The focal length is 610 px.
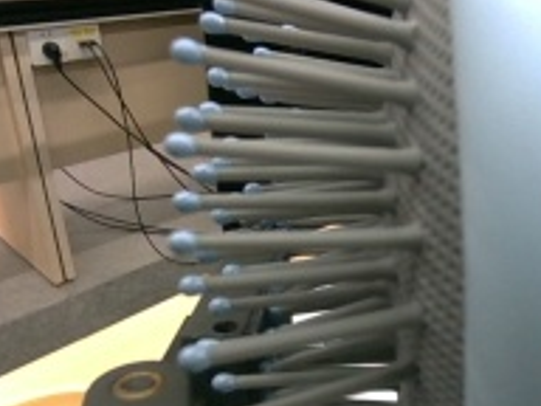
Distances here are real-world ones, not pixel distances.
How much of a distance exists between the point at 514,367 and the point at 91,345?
0.471 m

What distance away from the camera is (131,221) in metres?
2.105

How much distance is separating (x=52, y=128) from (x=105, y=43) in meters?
0.250

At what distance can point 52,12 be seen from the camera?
1104 mm

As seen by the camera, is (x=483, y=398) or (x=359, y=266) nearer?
(x=483, y=398)

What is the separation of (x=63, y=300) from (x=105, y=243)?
313 millimetres

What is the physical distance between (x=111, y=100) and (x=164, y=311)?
1257 mm

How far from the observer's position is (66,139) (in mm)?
1654

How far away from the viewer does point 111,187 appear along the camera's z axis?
7.506 feet

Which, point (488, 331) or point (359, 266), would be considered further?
point (359, 266)

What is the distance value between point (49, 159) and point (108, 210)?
21.78 inches

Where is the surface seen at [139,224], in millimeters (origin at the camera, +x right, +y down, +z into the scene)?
(-418, 72, 2082)

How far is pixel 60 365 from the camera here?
46.4 centimetres

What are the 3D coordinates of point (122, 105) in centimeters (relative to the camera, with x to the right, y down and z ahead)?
(-37.5, -25.0, 168.0)

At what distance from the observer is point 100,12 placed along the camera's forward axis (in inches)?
44.91

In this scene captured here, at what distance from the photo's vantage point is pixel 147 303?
5.525 ft

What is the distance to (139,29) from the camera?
167.5 centimetres

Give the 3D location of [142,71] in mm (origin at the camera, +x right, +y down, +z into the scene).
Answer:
(-332, -345, 1715)

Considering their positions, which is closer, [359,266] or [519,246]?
[519,246]

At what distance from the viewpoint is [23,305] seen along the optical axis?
1703 millimetres

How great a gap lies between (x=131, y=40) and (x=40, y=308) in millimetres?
732
